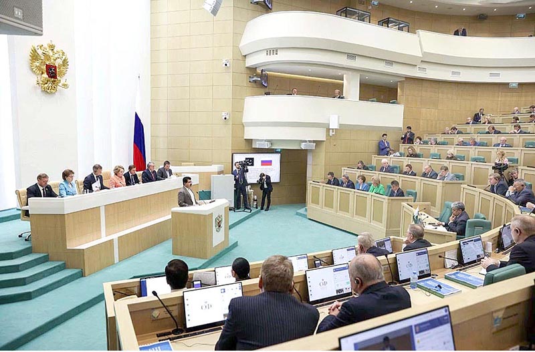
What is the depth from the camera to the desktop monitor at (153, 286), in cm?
310.5
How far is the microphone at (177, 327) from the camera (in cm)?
258.0
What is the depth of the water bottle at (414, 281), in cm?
366.0
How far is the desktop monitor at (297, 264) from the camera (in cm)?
374.0
